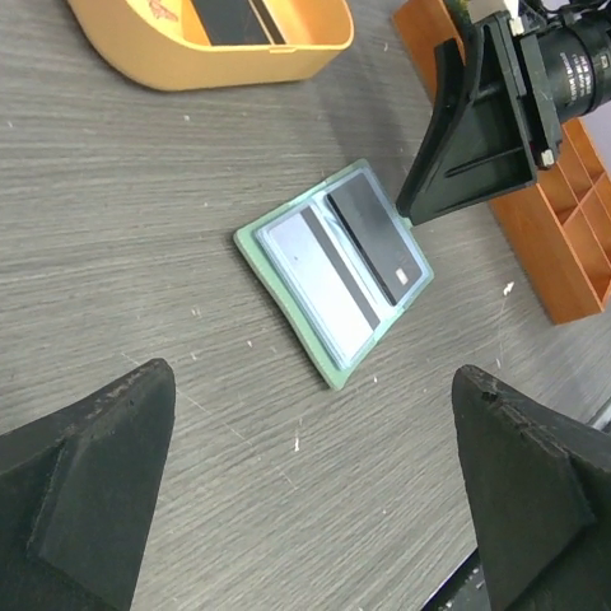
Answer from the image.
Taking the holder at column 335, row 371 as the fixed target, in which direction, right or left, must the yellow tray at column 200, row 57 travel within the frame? right
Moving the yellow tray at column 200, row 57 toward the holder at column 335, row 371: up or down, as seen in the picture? down
